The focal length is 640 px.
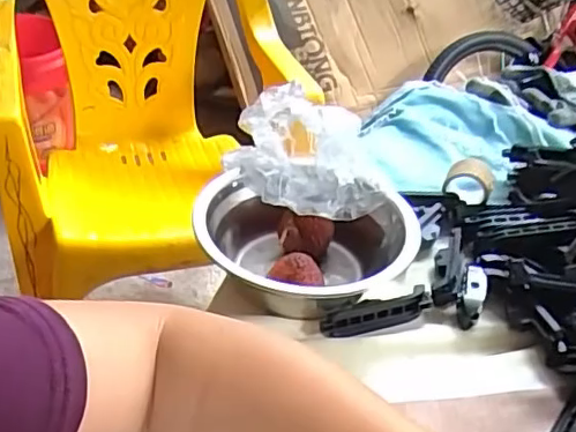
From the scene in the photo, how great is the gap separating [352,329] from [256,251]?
96mm

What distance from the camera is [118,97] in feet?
4.749

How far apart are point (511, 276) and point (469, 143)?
0.643ft

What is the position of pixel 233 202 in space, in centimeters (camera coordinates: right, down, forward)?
(-3.9, -0.9, 44.8)

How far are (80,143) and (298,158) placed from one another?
3.451ft

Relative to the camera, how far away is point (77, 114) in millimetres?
1415

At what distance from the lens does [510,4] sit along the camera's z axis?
7.028 ft

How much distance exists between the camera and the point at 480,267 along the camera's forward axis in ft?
1.449

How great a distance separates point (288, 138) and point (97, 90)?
3.581 feet

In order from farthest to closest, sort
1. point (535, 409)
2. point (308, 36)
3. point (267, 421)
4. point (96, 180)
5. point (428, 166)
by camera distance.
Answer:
point (308, 36) > point (96, 180) > point (428, 166) > point (535, 409) > point (267, 421)

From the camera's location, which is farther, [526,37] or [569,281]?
[526,37]

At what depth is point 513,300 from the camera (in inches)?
16.35

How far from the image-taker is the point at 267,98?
1.409 feet

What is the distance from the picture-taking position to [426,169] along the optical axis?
566mm

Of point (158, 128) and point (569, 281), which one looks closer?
point (569, 281)

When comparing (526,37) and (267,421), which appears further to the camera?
(526,37)

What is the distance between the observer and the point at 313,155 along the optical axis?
45.2cm

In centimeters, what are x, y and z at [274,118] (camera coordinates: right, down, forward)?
(-1.1, -6.5, 44.1)

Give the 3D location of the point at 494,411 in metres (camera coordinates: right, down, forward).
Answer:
(0.111, 0.106, 0.355)

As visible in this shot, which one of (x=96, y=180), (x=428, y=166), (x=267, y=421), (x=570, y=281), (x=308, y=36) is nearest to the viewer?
(x=267, y=421)

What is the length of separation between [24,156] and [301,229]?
0.756 meters

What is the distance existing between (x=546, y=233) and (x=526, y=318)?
0.080 m

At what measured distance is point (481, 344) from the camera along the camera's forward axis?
400 mm
